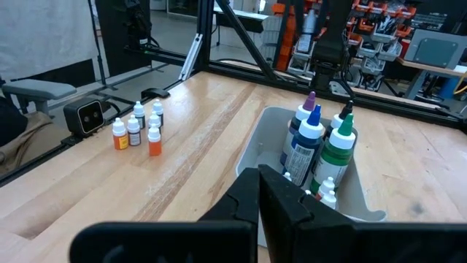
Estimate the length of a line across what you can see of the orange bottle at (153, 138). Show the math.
True span ≈ 4.7 cm
Endpoints: (153, 123), (155, 155)
Apparent span = √((155 - 153)² + (155 - 123)²) = 32 px
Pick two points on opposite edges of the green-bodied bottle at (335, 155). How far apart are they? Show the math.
True span ≈ 3.5 cm
Endpoints: (322, 149), (349, 161)
Apparent span = √((349 - 322)² + (161 - 149)²) = 30 px
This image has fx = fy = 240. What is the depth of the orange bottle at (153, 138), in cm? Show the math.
Distance from the camera = focal length · true span / apparent span = 240 · 4.7 / 32 = 35.2 cm
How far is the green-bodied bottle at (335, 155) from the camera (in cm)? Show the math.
Distance from the camera = focal length · true span / apparent span = 240 · 3.5 / 30 = 28.0 cm
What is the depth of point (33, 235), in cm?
22.7
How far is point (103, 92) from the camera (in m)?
2.379
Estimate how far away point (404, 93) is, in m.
2.438
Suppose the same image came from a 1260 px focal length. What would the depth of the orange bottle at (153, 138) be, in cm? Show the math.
Distance from the camera = focal length · true span / apparent span = 1260 · 4.7 / 32 = 185.1 cm
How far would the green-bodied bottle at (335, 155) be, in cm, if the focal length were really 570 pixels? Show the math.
Distance from the camera = focal length · true span / apparent span = 570 · 3.5 / 30 = 66.5 cm
